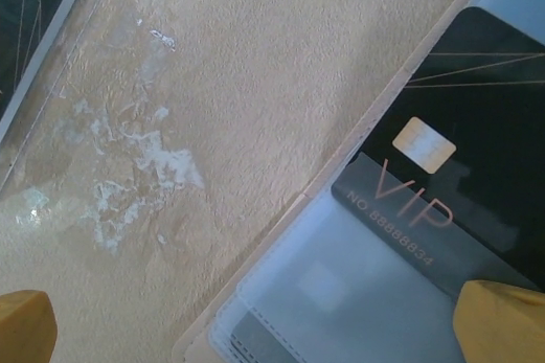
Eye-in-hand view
Which way should the gripper move sideways to bump into the black VIP credit card at (x=482, y=146), right or left, from the camera's view?
Right
If the black VIP credit card at (x=482, y=146) were nudged away from the picture's centre line, which way would it travel, right or left?
Right
